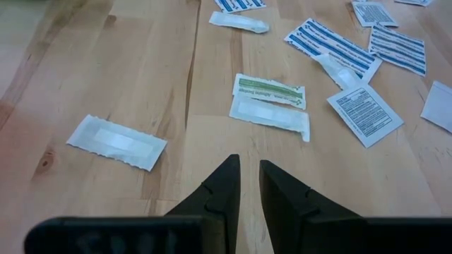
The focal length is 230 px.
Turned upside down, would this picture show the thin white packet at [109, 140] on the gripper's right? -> Yes
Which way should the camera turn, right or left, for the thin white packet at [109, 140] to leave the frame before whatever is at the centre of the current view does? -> Right
